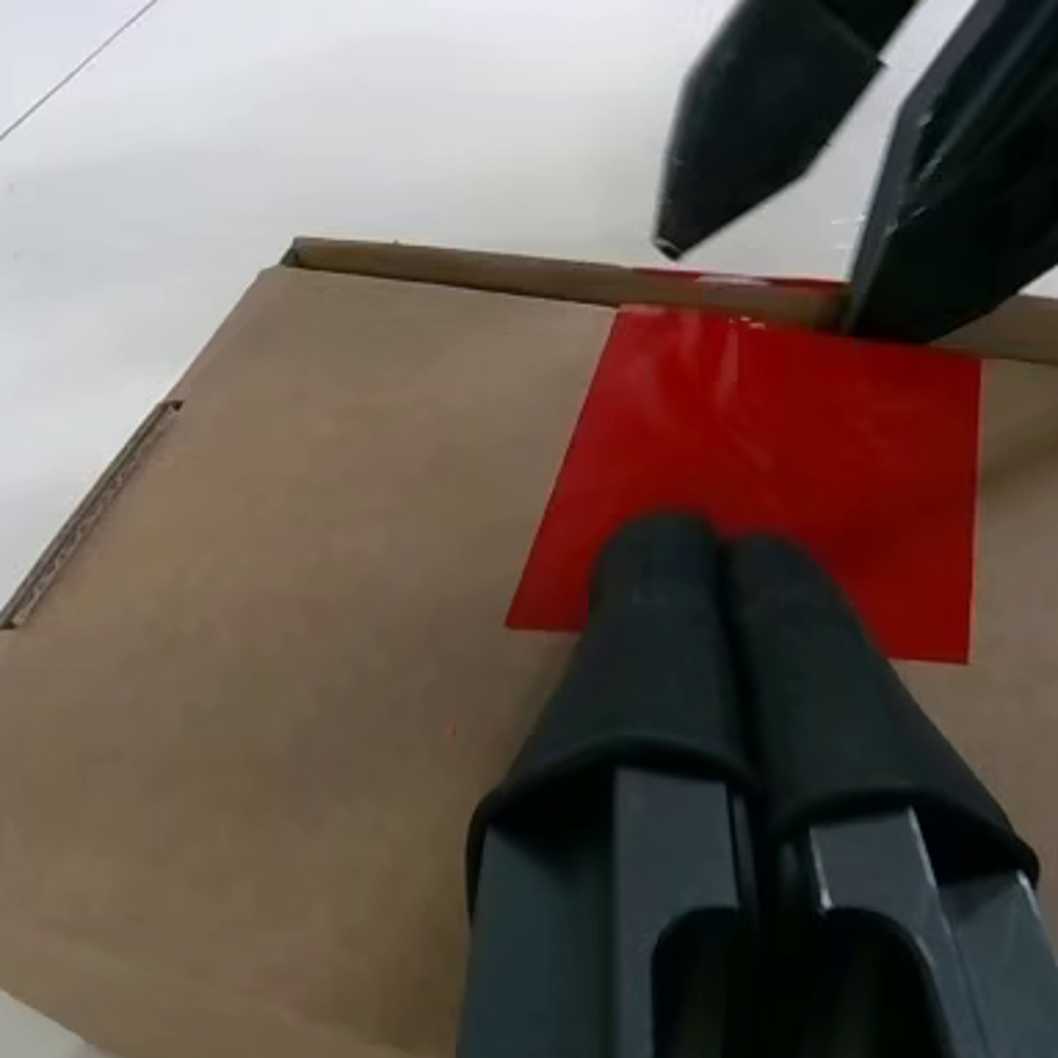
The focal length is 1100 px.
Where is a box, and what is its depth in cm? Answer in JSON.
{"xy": [175, 810], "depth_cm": 9.8}
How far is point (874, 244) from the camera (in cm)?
13.1
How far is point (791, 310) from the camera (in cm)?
13.5
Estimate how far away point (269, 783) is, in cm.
9.9
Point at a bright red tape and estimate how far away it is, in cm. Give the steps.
Location: (832, 443)
Edges: (563, 466), (973, 499)
Span in pixels = sqrt((973 - 563)^2 + (499 - 466)^2) = 411 px
Physical span: about 4.4 cm
Depth = focal length * physical span / span in pixels = 1100 * 4.4 / 411 = 11.8 cm
